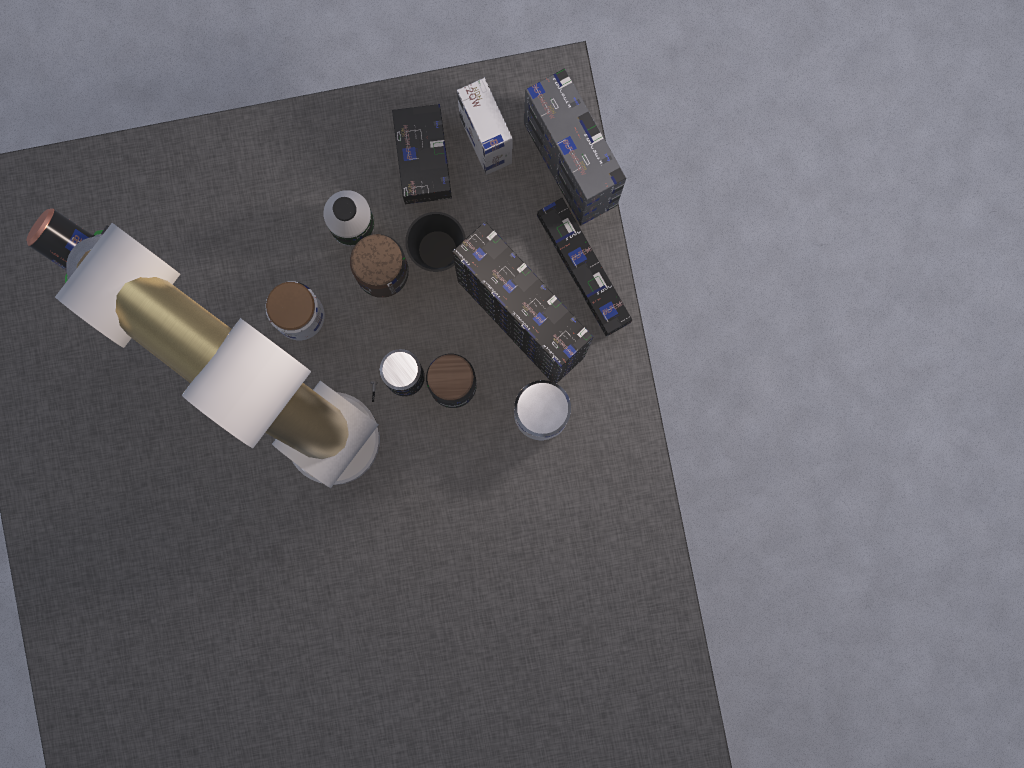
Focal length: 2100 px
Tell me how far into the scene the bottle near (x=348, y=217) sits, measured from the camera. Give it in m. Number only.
2.70
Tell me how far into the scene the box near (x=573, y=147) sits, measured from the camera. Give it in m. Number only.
2.63
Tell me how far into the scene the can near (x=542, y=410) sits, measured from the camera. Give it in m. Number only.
2.72
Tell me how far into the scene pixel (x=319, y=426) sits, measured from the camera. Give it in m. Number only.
2.47
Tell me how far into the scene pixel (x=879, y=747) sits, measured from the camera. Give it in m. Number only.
3.54
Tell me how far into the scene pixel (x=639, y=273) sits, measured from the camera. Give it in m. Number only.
3.60
